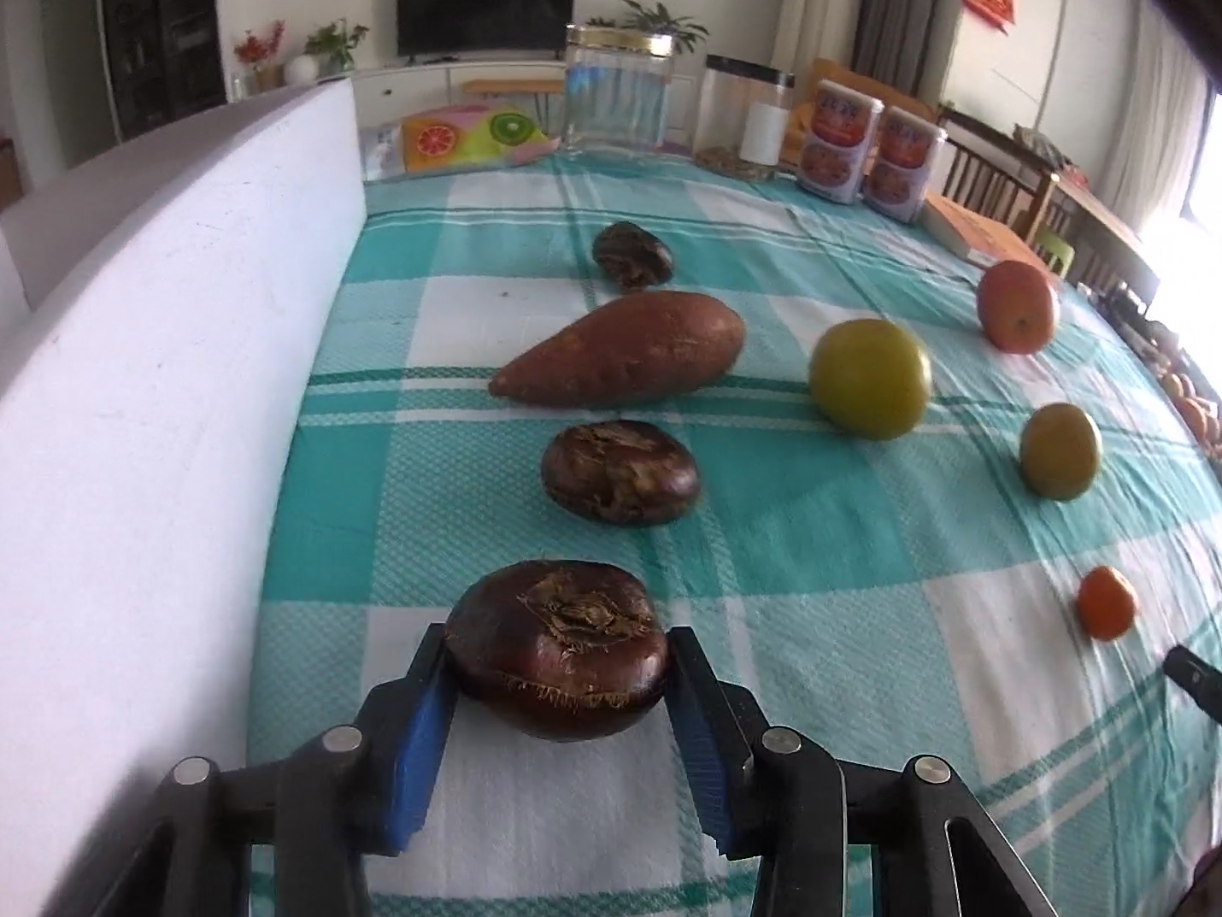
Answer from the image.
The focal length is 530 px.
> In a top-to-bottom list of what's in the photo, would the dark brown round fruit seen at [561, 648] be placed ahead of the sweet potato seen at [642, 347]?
no
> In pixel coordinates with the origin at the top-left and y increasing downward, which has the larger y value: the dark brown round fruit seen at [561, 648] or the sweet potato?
the dark brown round fruit
